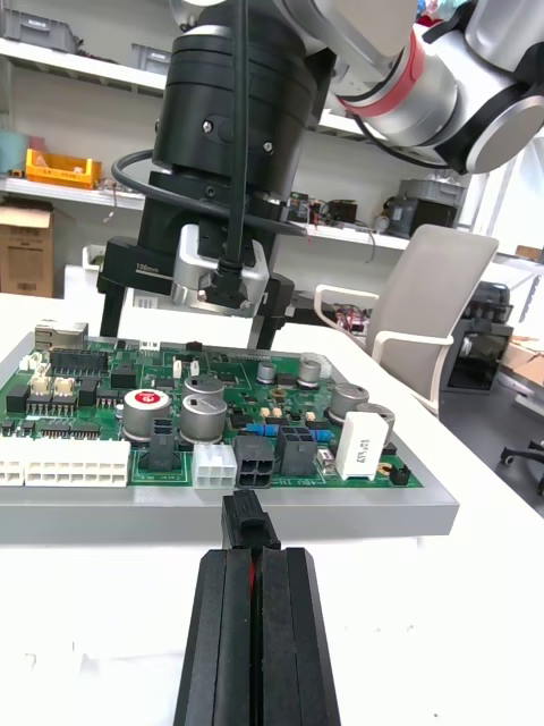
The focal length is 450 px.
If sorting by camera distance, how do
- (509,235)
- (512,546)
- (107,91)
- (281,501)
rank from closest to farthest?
(281,501), (512,546), (107,91), (509,235)

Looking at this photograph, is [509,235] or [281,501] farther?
[509,235]

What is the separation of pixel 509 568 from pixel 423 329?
3.567ft

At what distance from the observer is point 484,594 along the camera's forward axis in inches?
12.92

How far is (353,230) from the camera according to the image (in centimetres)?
276.4

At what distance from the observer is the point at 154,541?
5.81 inches

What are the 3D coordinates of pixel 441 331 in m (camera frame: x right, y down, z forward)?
(0.507, -0.087, 1.299)

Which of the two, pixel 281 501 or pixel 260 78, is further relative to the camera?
pixel 260 78

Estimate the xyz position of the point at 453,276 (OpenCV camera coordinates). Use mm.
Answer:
(565, -259, 1349)

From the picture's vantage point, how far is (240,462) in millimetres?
153

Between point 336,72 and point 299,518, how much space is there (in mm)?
265

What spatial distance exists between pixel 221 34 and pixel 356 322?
9.435 ft

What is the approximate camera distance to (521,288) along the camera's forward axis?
280.3cm

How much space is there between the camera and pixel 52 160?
7.529 ft

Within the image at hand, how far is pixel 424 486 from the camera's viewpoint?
7.02 inches

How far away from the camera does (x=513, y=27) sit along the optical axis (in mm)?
340

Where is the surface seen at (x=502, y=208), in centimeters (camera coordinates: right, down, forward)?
(162.1, -106.1, 304.9)

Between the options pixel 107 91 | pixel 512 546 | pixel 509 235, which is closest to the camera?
pixel 512 546

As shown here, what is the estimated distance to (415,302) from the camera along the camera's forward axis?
57.61 inches

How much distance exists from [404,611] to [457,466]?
347mm

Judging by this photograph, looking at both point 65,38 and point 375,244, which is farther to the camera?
point 375,244

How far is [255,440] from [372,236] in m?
2.832

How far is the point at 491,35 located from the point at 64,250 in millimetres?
2560
